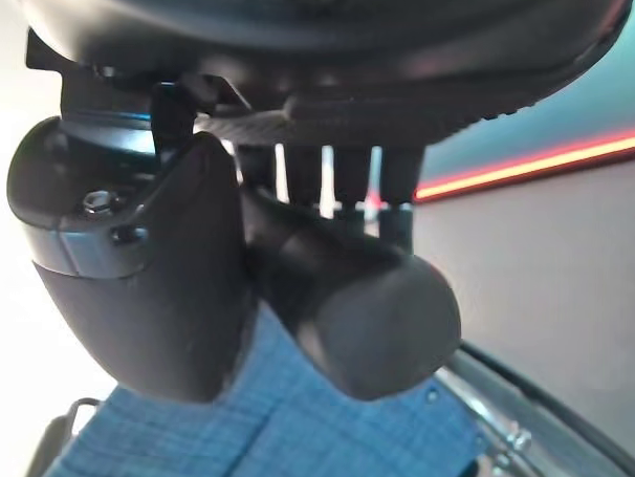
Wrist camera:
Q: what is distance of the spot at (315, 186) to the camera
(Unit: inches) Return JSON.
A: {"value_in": 4.5}
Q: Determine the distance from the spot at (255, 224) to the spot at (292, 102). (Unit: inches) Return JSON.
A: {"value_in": 1.5}
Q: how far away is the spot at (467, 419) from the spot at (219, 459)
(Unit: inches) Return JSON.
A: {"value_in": 6.5}
